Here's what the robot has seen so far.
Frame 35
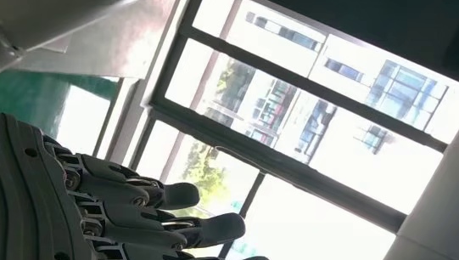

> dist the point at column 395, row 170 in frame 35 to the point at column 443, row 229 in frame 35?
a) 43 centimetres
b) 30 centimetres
a
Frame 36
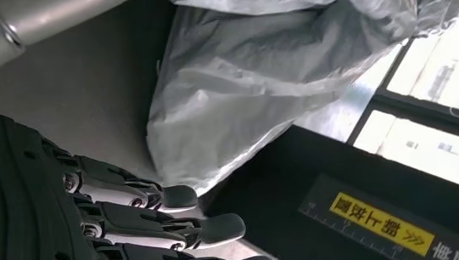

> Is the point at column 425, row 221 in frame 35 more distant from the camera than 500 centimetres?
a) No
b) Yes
a
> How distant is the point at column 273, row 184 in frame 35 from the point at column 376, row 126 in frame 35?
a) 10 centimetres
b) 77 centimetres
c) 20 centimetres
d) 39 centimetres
b
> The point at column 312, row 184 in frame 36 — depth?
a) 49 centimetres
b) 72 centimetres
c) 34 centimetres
c
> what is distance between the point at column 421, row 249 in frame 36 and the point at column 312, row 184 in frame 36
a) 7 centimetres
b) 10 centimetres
b
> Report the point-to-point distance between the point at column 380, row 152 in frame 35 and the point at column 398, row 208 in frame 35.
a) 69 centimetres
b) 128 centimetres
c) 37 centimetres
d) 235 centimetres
c
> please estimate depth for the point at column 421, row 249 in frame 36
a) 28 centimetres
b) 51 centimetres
a
